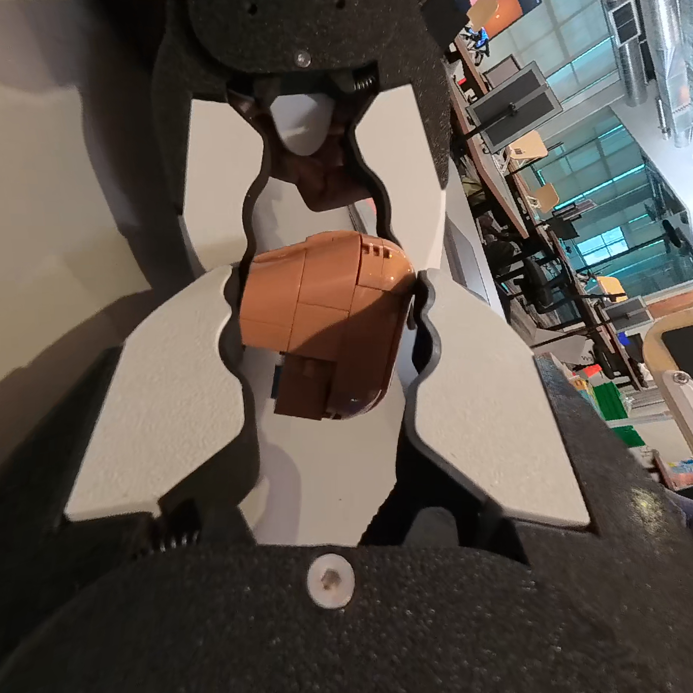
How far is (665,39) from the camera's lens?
4482 millimetres

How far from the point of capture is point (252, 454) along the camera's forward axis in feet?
0.263

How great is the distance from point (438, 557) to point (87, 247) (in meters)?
0.153

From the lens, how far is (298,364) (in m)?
0.132

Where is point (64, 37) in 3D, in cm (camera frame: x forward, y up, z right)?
(16.2, 13.9, -12.7)

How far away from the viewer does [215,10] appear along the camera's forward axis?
0.123m

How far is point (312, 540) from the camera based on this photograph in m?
0.190

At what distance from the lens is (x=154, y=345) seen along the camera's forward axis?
0.296 ft

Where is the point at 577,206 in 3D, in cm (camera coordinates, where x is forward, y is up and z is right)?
(404.3, 143.4, 230.6)

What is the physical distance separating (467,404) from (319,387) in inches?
2.46

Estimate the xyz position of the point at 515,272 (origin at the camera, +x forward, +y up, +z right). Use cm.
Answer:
(430.1, 81.3, 177.0)

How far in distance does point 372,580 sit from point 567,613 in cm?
2.3

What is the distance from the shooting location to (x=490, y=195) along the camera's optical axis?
7.804ft

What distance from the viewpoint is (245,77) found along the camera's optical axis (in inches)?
5.41

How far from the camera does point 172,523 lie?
0.220 feet
